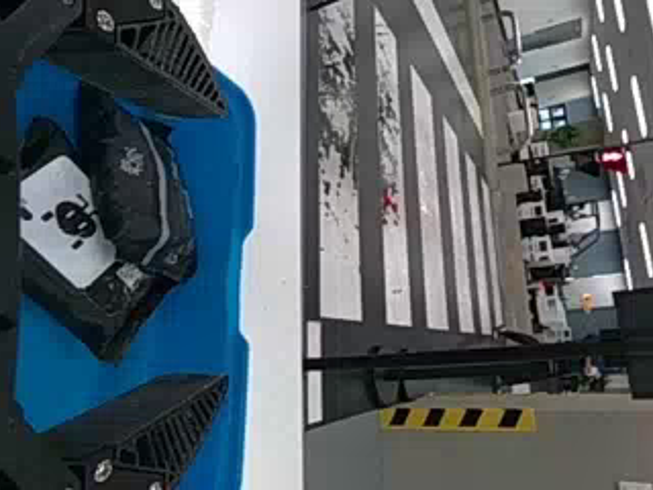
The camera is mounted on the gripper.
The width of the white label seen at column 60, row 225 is 0.044 meters.
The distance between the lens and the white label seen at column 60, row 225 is 0.261 meters.
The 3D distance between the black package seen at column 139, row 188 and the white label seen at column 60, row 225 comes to 0.049 meters.
